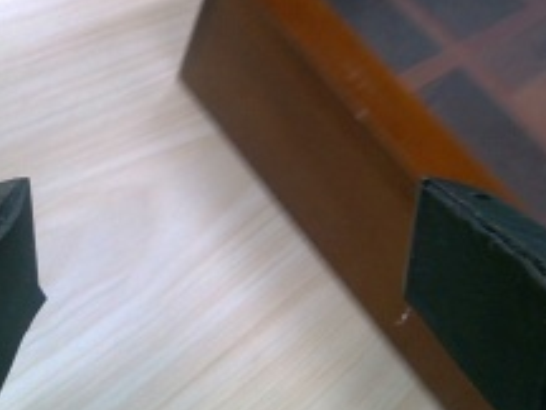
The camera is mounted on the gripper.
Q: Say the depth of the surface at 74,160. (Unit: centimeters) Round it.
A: 19 centimeters.
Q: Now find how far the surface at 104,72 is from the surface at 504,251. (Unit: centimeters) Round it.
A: 18 centimeters.
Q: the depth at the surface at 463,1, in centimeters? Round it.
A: 24 centimeters.
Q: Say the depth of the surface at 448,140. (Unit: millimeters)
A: 181 millimeters.
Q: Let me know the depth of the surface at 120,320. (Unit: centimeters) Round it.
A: 17 centimeters.
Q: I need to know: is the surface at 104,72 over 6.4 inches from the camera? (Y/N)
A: Y.
